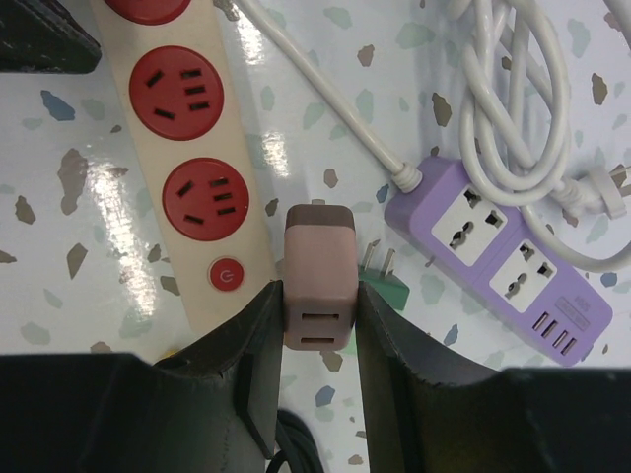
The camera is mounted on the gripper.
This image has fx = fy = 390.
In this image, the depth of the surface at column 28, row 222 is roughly 18 cm.
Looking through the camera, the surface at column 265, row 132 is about 20 cm away.
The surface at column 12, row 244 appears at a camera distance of 18 cm.
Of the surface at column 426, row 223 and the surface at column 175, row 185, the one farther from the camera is the surface at column 426, row 223.
